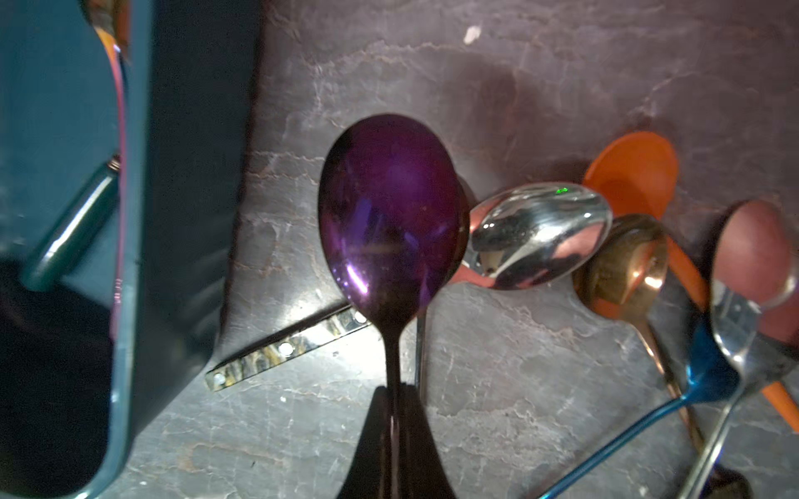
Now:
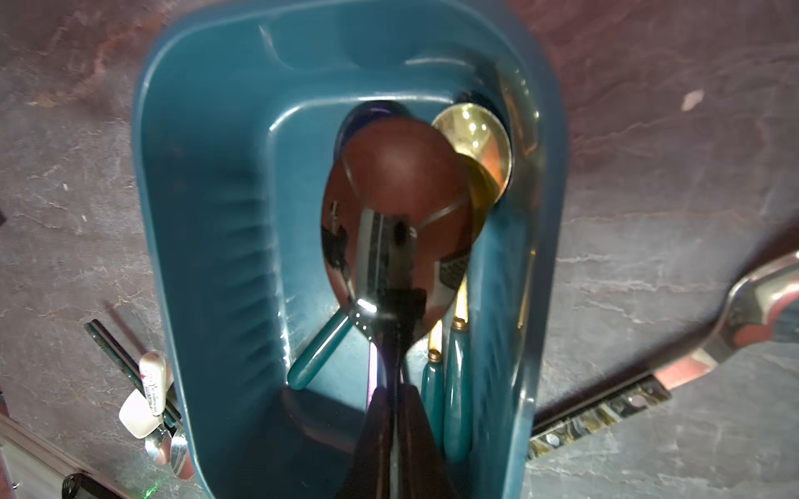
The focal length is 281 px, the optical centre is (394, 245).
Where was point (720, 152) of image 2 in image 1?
[485, 92]
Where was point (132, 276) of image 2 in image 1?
out of view
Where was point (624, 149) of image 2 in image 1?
[414, 66]
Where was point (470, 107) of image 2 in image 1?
out of view
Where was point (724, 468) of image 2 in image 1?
[452, 397]
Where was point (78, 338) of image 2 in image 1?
out of view
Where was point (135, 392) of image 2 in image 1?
out of view
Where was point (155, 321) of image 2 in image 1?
out of view
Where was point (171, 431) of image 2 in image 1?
out of view
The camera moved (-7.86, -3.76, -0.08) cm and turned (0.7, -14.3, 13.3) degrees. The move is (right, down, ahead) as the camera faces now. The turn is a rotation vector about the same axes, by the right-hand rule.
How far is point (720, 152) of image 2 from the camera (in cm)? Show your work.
Match in image 1: (485, 92)
Lens distortion: small, but non-square pixels can throw off triangulation
Depth ≈ 11.4 cm
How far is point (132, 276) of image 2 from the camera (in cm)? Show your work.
Match in image 1: out of view, so can't triangulate
Depth ≈ 25.3 cm
